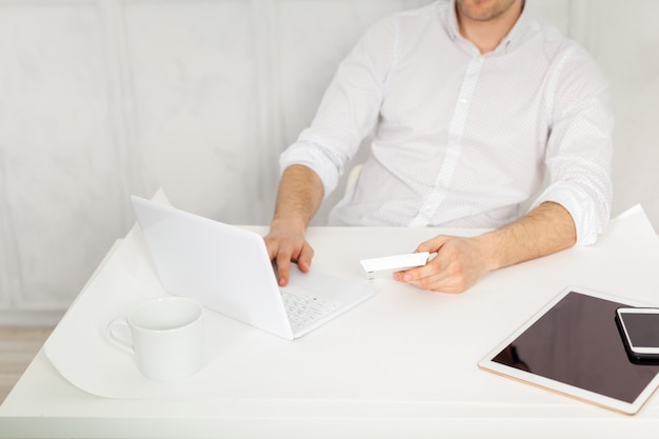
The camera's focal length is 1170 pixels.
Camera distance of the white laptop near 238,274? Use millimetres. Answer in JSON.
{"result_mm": 1650}
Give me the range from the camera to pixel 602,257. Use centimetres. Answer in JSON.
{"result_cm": 194.9}
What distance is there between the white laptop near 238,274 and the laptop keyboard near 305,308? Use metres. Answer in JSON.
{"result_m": 0.144}
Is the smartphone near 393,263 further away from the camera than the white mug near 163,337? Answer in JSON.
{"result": true}
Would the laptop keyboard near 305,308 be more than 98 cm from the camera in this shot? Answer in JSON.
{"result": true}
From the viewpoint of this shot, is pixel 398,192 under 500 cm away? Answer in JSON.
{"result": true}
